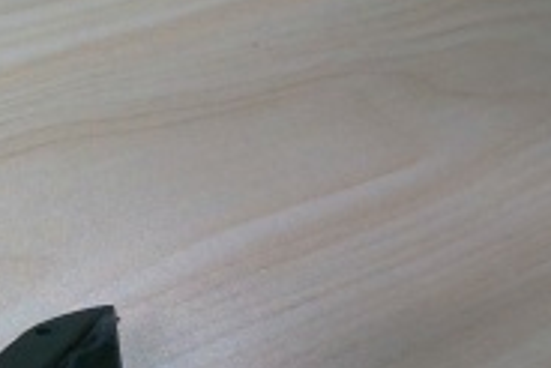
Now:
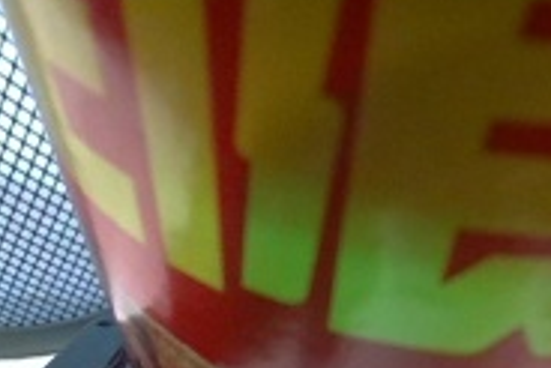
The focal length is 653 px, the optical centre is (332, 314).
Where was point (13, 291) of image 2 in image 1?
out of view
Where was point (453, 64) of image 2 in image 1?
out of view
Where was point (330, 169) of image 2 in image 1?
out of view
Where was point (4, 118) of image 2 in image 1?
out of view
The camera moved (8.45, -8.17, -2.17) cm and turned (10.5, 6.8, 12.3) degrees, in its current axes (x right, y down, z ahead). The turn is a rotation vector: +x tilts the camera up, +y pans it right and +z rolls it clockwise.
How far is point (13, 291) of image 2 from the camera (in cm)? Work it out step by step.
In image 1: out of view, so can't triangulate
Estimated depth: about 17.9 cm
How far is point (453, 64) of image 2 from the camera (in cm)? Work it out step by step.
In image 1: out of view, so can't triangulate
Estimated depth: about 3.0 cm
